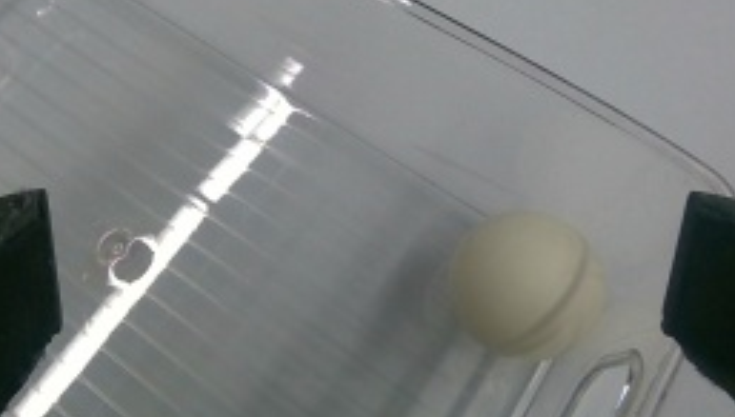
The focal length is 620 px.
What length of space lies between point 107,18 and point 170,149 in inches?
2.49

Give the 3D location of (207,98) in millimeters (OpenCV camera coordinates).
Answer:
(-58, -40, 218)

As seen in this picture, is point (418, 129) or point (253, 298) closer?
point (253, 298)

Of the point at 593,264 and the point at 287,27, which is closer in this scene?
the point at 593,264

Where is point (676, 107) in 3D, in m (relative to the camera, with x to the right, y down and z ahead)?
(0.109, -0.036, 0.229)

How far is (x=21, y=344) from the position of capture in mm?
72

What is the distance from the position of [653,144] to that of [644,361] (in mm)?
74

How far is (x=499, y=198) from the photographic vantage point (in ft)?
0.703

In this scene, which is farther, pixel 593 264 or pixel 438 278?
pixel 438 278

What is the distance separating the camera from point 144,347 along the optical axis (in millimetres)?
190

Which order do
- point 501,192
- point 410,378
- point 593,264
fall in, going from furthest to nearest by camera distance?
point 501,192
point 410,378
point 593,264

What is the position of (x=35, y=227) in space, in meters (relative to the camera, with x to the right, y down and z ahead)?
(-0.042, 0.002, 0.074)

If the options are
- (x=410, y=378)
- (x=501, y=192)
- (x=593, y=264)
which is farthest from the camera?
(x=501, y=192)

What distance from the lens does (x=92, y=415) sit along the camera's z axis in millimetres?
183

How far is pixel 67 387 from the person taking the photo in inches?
7.26

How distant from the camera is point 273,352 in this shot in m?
0.192

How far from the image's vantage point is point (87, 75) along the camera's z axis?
21.8cm

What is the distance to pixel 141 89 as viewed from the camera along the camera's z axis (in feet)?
0.713

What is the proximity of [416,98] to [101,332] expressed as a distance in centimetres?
13.2

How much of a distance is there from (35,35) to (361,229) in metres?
0.145

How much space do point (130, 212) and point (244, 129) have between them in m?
0.048

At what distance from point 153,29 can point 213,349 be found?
122mm

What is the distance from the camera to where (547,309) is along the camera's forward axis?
160 millimetres
